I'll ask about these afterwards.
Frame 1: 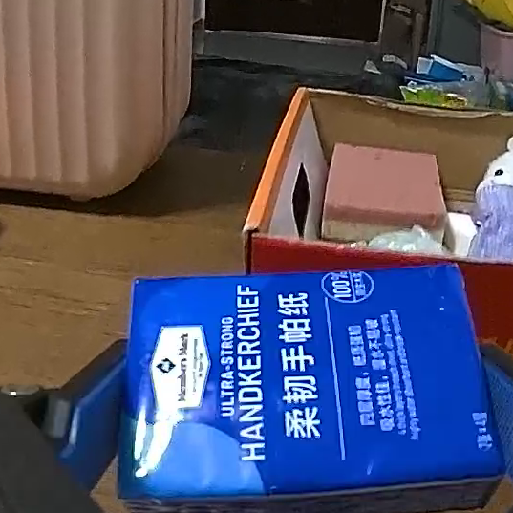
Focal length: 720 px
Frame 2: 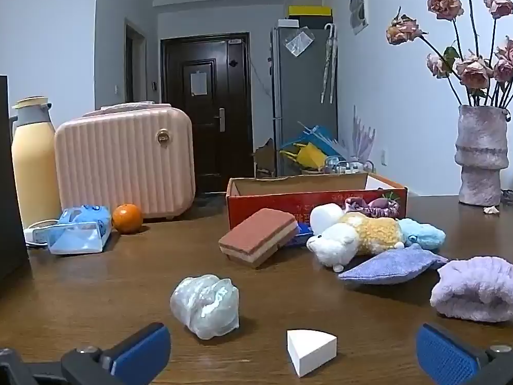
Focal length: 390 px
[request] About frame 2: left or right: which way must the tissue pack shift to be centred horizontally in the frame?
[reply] right
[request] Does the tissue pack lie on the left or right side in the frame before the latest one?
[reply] right
